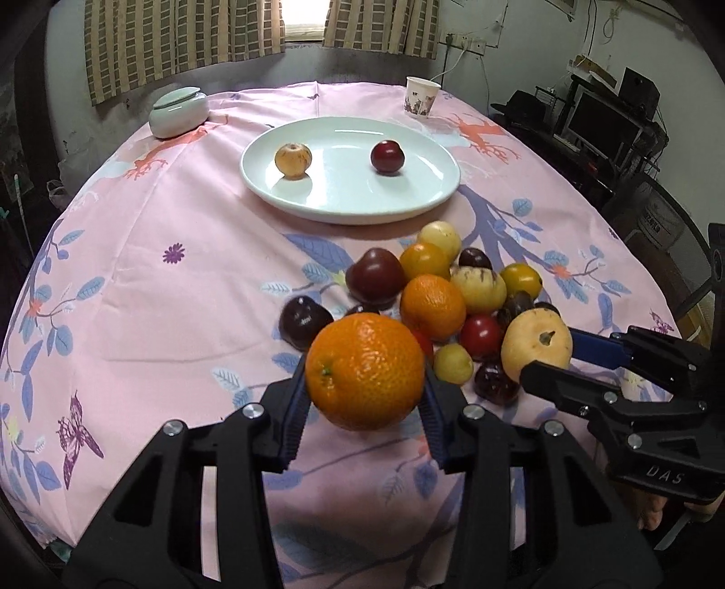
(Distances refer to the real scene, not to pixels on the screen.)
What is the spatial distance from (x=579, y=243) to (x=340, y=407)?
366mm

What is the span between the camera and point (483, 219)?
289 mm

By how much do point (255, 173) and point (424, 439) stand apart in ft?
0.978

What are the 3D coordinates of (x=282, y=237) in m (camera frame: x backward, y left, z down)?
(-0.236, 0.070, -0.044)

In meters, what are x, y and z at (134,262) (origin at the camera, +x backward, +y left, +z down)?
(-0.207, 0.226, -0.025)

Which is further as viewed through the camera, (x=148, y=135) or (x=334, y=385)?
(x=148, y=135)

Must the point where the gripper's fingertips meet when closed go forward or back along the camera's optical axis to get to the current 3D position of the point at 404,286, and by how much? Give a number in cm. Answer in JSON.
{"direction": "forward", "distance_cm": 6.3}

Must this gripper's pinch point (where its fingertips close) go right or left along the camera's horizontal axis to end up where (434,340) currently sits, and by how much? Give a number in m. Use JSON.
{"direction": "right", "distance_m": 0.047}

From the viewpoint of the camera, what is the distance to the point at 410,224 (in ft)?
0.878

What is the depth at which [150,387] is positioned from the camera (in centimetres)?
14.4

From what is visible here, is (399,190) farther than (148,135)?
No

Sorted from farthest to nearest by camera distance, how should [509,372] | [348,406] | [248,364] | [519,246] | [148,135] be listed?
1. [148,135]
2. [519,246]
3. [248,364]
4. [509,372]
5. [348,406]

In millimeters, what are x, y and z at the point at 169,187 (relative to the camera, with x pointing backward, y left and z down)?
(-285, 253, -132)

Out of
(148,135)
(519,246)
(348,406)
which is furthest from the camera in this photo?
(148,135)

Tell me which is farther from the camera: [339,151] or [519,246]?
[339,151]

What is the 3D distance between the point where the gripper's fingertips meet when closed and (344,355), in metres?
0.042

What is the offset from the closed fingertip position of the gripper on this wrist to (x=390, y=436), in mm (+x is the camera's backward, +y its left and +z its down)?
(-16, -17, 53)

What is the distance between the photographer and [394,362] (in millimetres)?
91

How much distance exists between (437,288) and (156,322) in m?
0.212

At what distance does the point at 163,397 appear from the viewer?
0.465 ft

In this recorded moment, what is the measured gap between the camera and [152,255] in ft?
0.703

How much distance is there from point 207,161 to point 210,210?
0.137 metres

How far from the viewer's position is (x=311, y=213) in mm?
223

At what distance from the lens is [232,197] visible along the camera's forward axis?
0.271 m

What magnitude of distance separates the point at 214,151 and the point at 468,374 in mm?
435

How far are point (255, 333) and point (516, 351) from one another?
16.3 cm

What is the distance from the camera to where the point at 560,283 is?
9.27 inches
